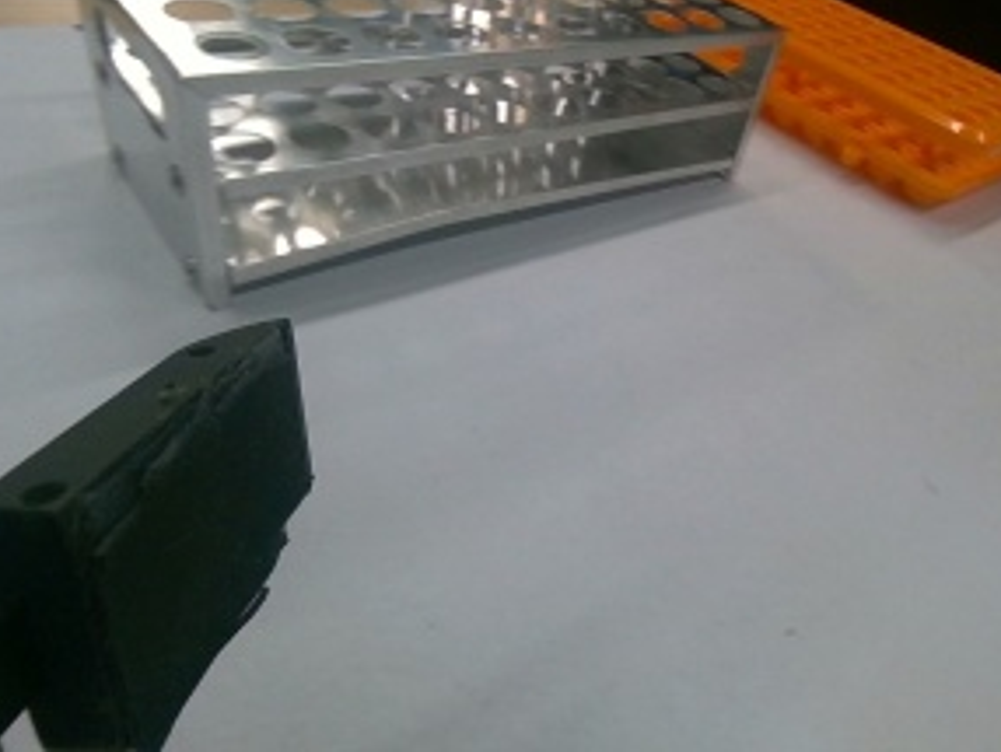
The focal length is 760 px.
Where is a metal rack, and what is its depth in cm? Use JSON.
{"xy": [327, 82], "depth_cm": 20.6}
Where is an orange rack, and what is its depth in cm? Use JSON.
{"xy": [894, 106], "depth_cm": 37.6}
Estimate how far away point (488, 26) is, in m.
0.25
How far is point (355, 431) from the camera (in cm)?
20.3
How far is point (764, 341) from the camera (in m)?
0.28
